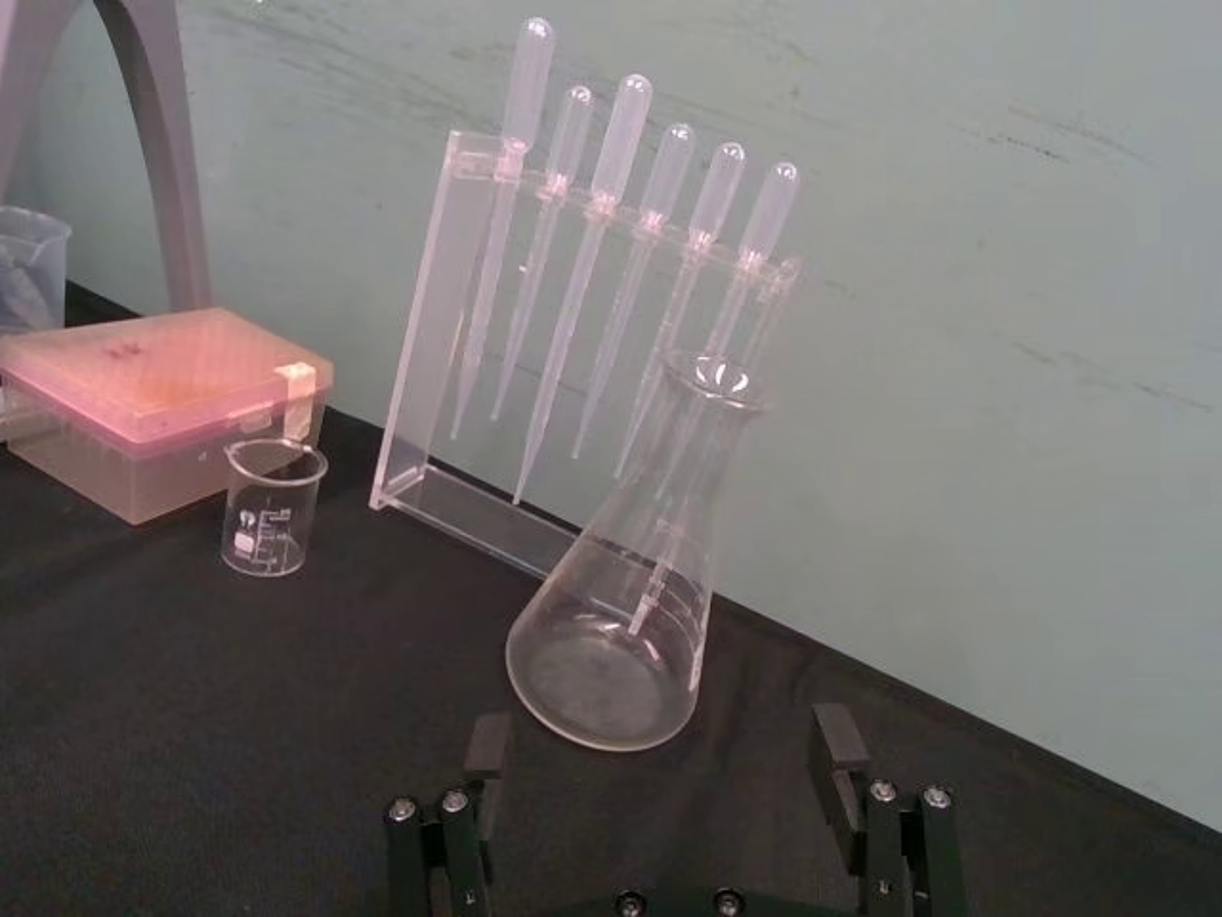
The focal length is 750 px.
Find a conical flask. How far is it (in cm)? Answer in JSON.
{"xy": [604, 650], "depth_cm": 33.4}
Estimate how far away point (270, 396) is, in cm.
36.3
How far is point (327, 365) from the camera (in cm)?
39.5
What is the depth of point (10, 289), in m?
0.39
